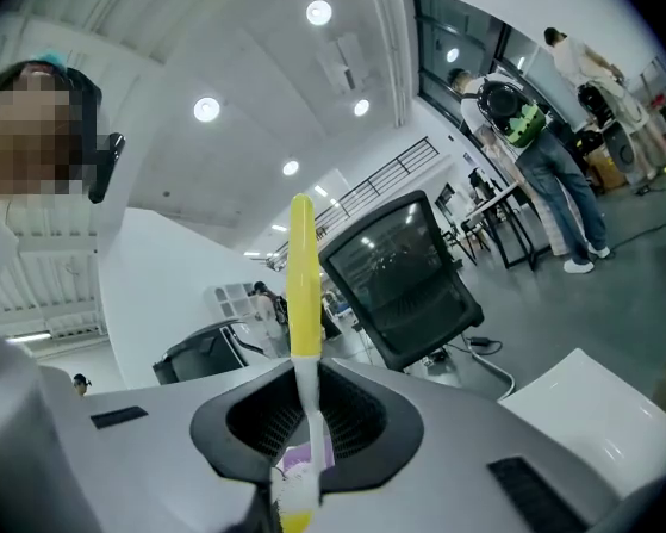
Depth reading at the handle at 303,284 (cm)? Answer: 9 cm
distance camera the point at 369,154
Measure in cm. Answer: 543 cm
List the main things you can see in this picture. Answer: Yellow-handled tool, gripper, mesh chair, people, desks, ceiling lights, railing
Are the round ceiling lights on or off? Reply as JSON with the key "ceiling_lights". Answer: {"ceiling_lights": "on"}
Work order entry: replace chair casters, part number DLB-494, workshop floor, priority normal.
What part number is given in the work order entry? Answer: The part number given is DLB-494.
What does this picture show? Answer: A gripper camera looks out over a bright, high-ceilinged workspace, with a yellow and white tool in front of it, a black mesh chair behind, and several people standing around.
